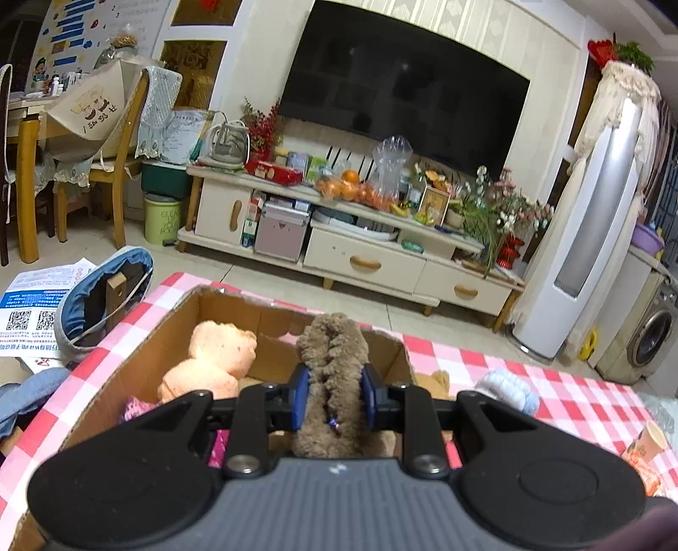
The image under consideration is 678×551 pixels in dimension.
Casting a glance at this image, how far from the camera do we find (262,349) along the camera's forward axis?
30.3 centimetres

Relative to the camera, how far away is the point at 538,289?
4.528 ft

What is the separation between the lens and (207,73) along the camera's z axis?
121.1cm

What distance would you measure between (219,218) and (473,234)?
1209mm

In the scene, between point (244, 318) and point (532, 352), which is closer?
point (244, 318)

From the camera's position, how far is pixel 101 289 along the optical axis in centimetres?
37.9

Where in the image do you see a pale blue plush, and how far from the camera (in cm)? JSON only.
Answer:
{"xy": [507, 386], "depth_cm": 35.4}

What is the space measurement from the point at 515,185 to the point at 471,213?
373 millimetres

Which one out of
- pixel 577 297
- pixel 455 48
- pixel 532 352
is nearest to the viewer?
pixel 455 48

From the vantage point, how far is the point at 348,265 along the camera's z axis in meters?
1.37

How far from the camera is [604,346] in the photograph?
4.889 feet

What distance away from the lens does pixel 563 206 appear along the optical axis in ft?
4.08

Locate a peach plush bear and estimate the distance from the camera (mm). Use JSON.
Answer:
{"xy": [211, 361], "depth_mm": 225}

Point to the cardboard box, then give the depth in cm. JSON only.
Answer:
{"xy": [271, 316], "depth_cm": 29.1}

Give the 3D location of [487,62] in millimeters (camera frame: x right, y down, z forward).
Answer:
(742, -1162, 1116)

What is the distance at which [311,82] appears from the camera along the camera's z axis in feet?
3.99

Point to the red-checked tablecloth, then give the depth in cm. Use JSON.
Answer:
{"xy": [572, 390], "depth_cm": 49.0}

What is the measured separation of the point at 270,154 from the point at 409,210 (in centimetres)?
69.3

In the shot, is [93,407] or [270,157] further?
[270,157]

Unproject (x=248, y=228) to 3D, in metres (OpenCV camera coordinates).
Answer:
(-0.390, -0.291, 1.315)

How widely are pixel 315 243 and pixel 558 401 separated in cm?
108.5

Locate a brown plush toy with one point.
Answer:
[332,351]
